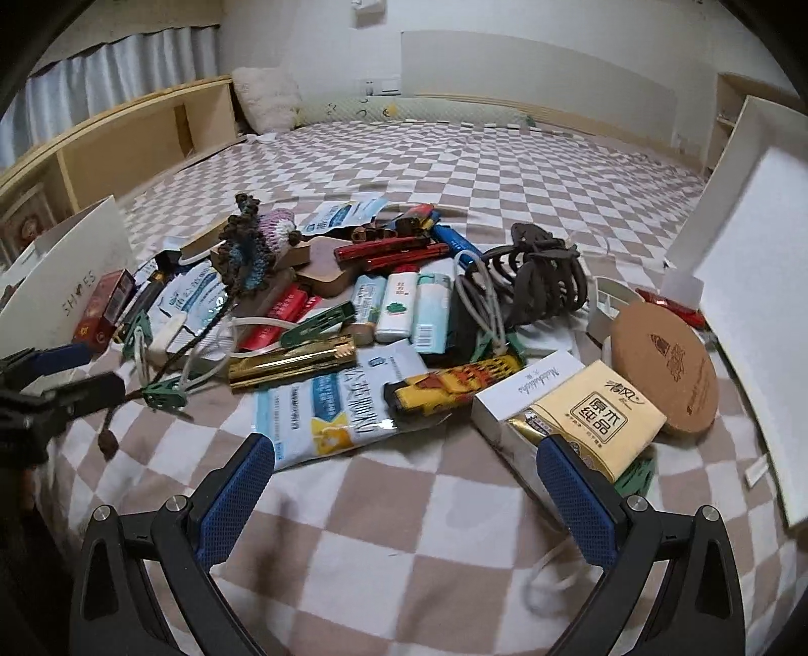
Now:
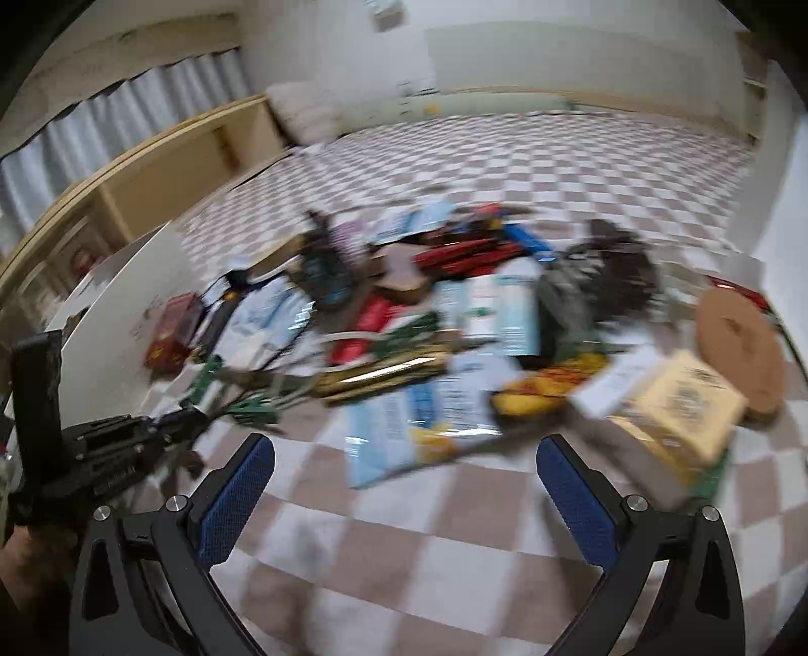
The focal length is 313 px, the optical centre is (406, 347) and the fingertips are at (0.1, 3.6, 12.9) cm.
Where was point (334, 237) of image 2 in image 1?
[258, 223]
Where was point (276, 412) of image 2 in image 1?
[185, 395]
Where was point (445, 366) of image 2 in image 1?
[351, 358]
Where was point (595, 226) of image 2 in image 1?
[522, 231]
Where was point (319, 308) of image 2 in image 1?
[233, 292]
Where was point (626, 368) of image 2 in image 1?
[537, 372]
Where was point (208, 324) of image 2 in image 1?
[133, 303]
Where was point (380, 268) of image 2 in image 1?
[305, 259]
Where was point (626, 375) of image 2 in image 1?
[537, 380]
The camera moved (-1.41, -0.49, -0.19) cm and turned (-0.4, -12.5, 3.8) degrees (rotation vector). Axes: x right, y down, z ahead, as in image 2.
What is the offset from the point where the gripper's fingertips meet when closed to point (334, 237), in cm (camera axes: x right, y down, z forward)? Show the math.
Match in image 1: (258, 223)
Lens distortion: too large to triangulate
Depth ≈ 21.4 cm
Right of the camera ≈ -5.3 cm
Down from the camera ≈ -8.0 cm
Offset = (right, down, depth) − fingertips = (-5.3, -8.0, 21.4) − (0.1, 3.6, 12.9) = (-5.4, -11.6, 8.5) cm
If I closed now, would that point be between the fingertips? no
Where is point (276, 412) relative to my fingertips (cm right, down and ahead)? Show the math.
Match in image 1: (185, 395)
Lens distortion: too large to triangulate
Depth ≈ 17.8 cm
Right of the camera ≈ -8.0 cm
Down from the camera ≈ 4.0 cm
Offset = (right, down, depth) − fingertips = (-8.0, 4.0, 17.8) − (0.1, 3.6, 12.9) = (-8.1, 0.4, 4.9) cm
If I closed now, would that point be between the fingertips? no
